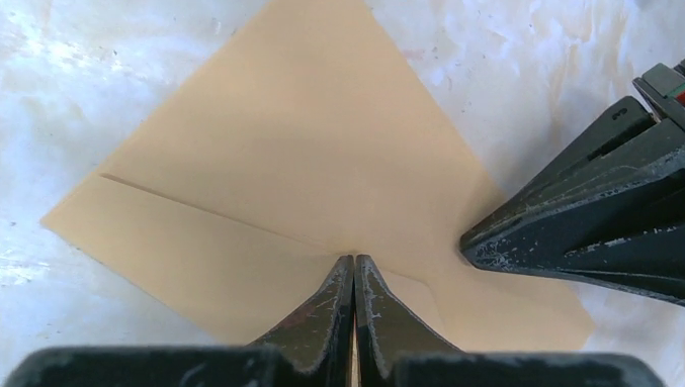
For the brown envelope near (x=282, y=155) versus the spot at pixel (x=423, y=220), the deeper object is the spot at pixel (x=423, y=220).
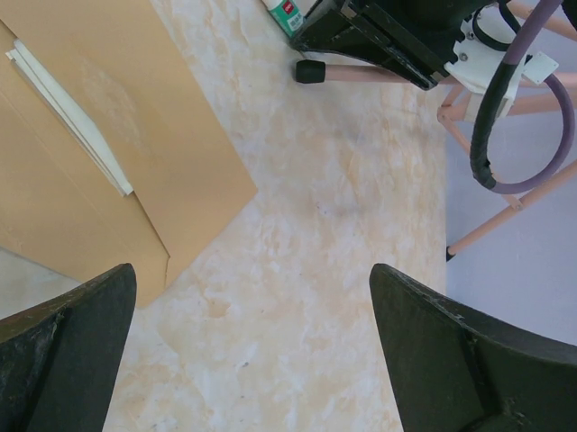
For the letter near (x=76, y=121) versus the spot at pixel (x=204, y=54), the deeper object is the spot at pixel (x=204, y=54).
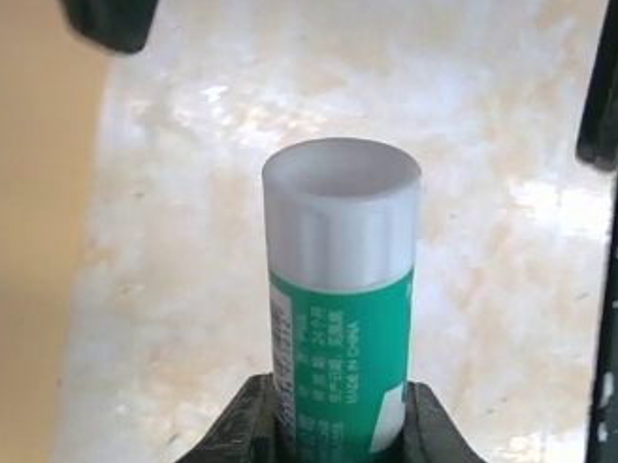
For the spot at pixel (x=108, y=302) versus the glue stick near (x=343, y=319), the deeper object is the spot at pixel (x=108, y=302).
